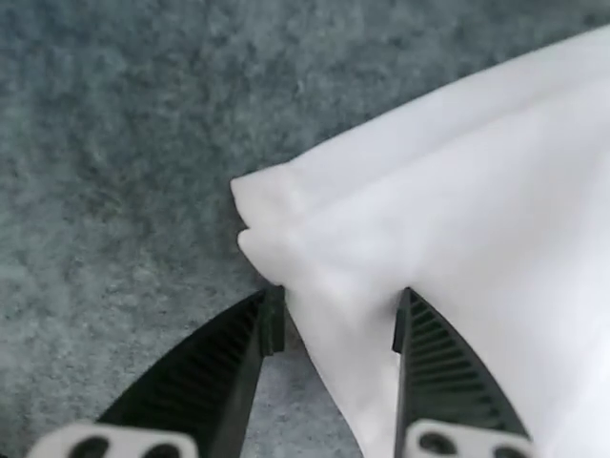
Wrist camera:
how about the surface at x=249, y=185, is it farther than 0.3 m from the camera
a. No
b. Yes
a. No
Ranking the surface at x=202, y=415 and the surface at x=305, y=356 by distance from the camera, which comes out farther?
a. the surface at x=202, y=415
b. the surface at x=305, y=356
b. the surface at x=305, y=356
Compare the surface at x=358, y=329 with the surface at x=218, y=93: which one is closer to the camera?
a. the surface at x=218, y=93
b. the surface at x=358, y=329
a. the surface at x=218, y=93
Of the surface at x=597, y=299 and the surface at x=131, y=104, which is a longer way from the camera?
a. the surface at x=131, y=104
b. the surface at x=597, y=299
b. the surface at x=597, y=299
